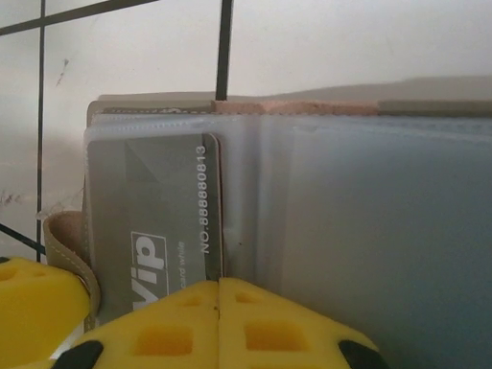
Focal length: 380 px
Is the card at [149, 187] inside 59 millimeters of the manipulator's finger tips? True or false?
true

